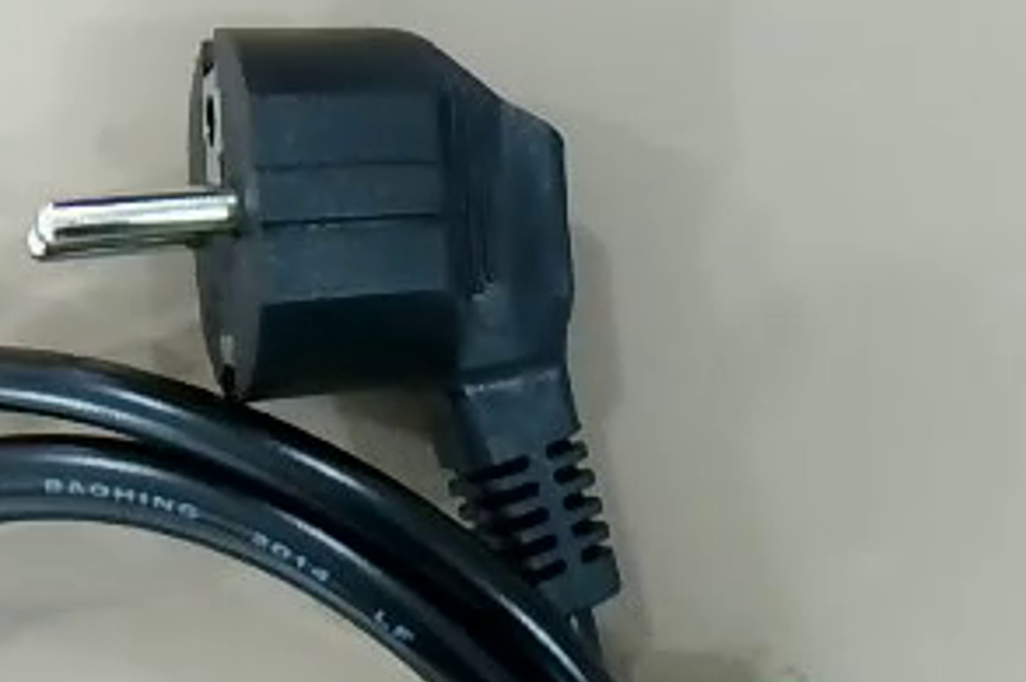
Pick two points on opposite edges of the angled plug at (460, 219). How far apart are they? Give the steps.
Actual size ≈ 3.3 cm
Opposite edges: (339, 395), (532, 115)
Apparent size = √((532 - 339)² + (395 - 115)²) = 340 px
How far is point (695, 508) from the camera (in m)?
0.15
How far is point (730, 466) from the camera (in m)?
0.15
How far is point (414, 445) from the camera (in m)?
0.15
